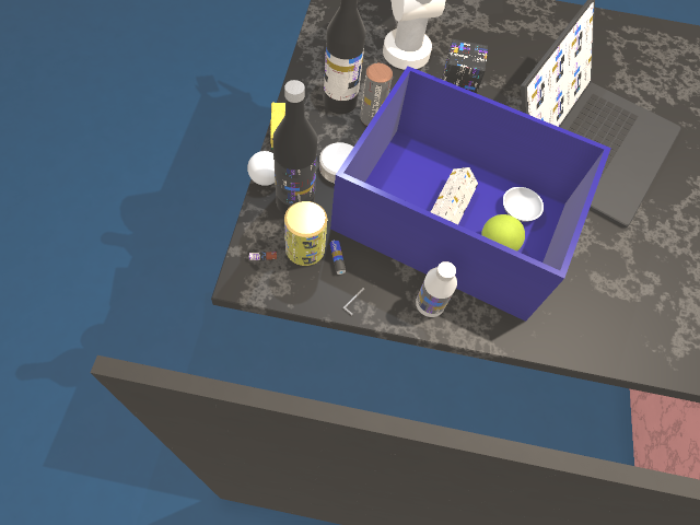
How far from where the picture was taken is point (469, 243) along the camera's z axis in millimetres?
922

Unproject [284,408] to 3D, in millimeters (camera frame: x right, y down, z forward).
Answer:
(-68, 153, 591)

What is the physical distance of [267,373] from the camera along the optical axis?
5.835 feet

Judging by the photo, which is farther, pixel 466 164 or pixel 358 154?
pixel 466 164

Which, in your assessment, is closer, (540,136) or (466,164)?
(540,136)

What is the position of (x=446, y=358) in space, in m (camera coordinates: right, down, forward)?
(0.316, 0.313, 1.853)

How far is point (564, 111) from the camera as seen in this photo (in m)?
1.24

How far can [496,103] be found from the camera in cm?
105.2

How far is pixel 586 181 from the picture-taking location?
1.04 meters

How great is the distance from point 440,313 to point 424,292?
0.235 ft

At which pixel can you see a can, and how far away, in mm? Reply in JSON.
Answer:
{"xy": [375, 90], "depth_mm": 1130}

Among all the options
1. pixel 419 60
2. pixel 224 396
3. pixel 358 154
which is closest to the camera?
pixel 224 396

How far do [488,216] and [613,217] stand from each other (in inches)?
9.90

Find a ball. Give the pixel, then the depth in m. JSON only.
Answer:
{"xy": [261, 167], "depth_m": 1.075}

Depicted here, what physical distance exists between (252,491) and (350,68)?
3.124ft

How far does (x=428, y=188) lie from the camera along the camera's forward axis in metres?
1.15

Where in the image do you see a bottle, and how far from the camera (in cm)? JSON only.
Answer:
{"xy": [436, 290], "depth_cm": 93.6}

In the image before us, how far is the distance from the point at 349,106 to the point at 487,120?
30.5 centimetres

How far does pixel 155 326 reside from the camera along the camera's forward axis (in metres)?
1.82

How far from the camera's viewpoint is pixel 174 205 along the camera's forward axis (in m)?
2.05
